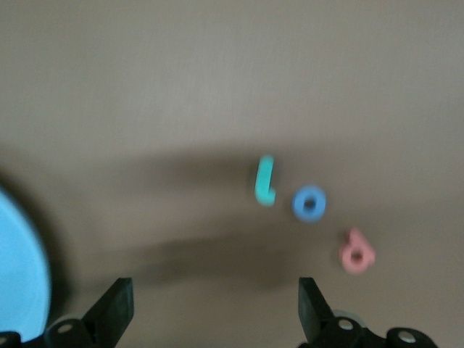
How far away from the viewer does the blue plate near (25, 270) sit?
Somewhere near 0.208 meters.
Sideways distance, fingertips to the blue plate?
Best guess: 0.146 meters left.
